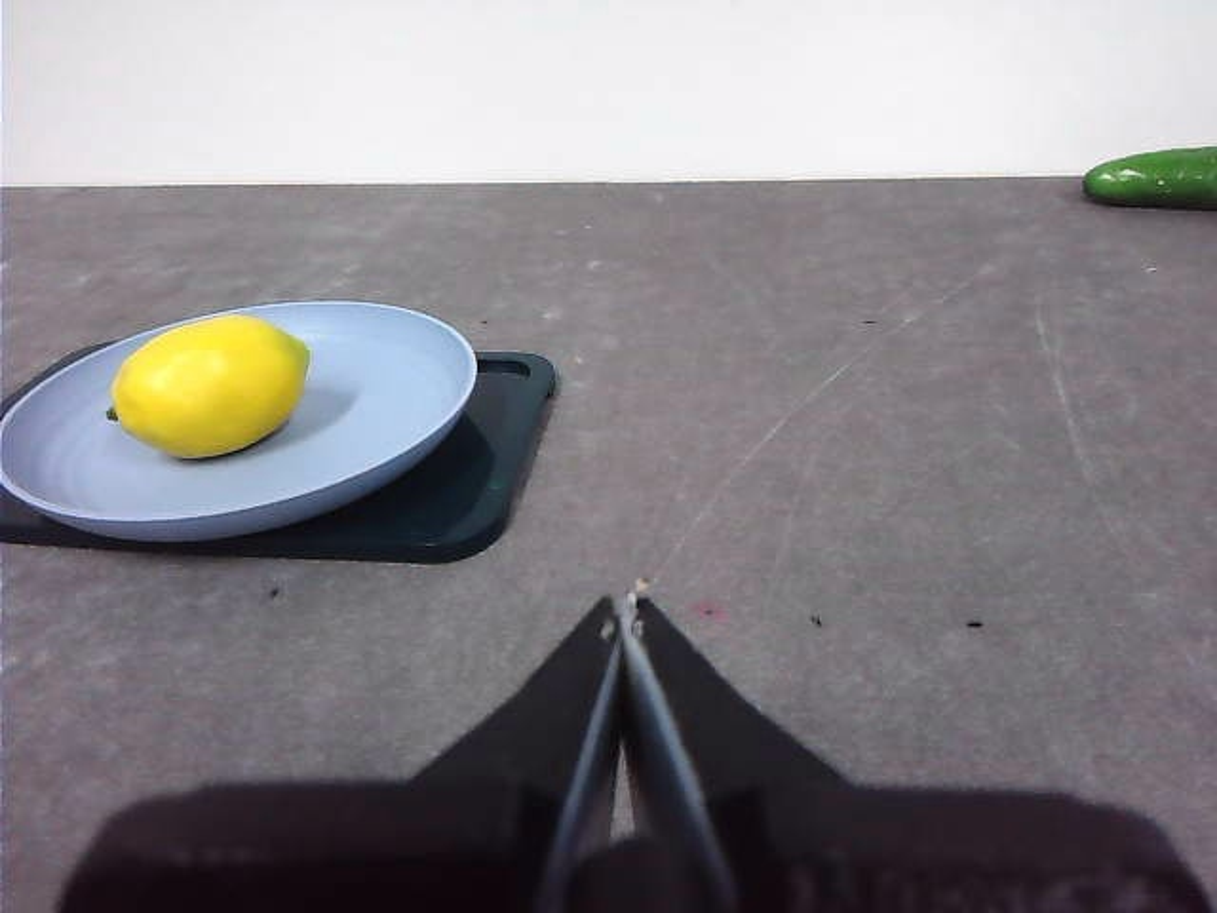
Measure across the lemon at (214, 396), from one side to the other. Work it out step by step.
Physical size ~ 5.6 cm
Opposite edges: (196, 322), (228, 451)
Size in the image = sqrt((228 - 196)**2 + (451 - 322)**2) = 133 px
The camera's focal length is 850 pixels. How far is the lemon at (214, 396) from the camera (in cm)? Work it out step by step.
Distance from the camera = focal length * physical size / size in the image = 850 * 5.6 / 133 = 35.8 cm
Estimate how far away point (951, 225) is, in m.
0.637
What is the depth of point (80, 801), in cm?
24.9
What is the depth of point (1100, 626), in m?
0.294
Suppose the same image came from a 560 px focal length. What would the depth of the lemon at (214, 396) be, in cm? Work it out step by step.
Distance from the camera = focal length * physical size / size in the image = 560 * 5.6 / 133 = 23.6 cm
